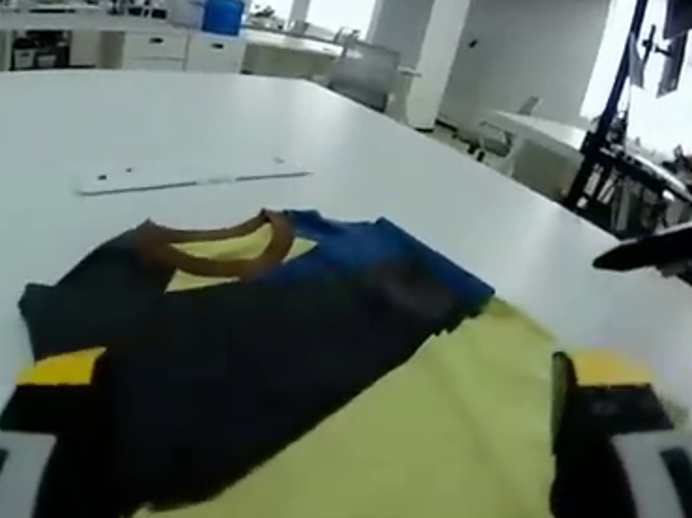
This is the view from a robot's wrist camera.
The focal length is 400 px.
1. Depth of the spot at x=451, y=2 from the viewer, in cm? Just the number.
369.4
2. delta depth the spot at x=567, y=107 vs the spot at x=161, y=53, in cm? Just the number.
215.2
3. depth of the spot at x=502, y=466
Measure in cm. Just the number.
19.9
